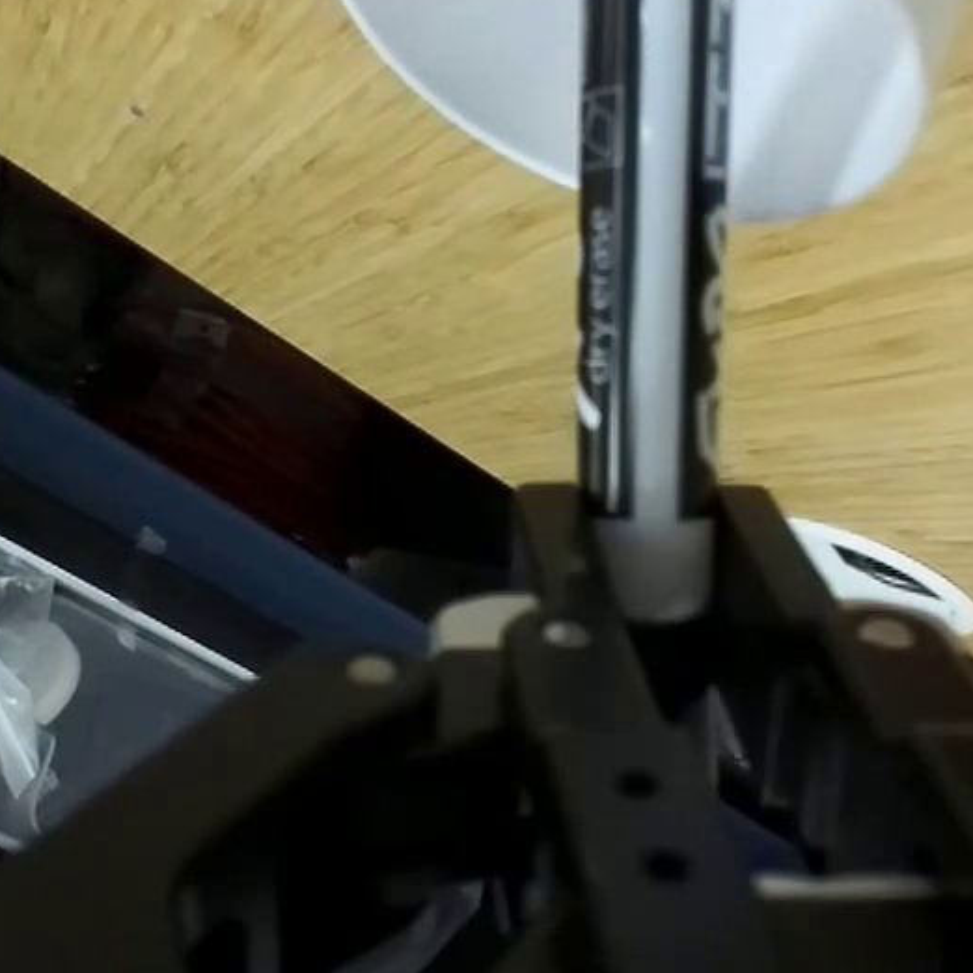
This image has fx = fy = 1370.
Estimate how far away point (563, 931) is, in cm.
8.9
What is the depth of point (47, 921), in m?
0.090
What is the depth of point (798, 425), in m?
0.439
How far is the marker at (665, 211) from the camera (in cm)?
15.2
